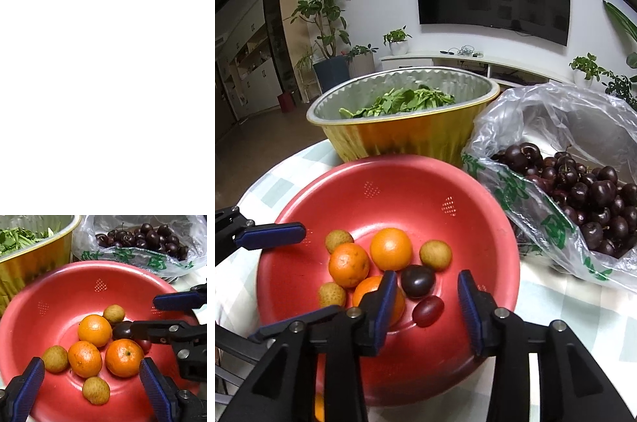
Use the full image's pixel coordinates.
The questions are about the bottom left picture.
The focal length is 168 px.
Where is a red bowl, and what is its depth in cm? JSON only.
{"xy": [31, 316], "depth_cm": 17.0}
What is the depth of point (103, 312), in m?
0.223
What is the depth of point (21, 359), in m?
0.133
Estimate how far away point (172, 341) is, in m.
0.105
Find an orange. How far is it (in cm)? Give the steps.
Pixel: (85, 359)
Edges: (79, 341), (90, 377)
Span in the image = √((90 - 79)² + (377 - 341)²) = 38 px
Actual span ≈ 3.6 cm
Distance = focal length · actual span / span in the image = 168 · 3.6 / 38 = 15.9 cm
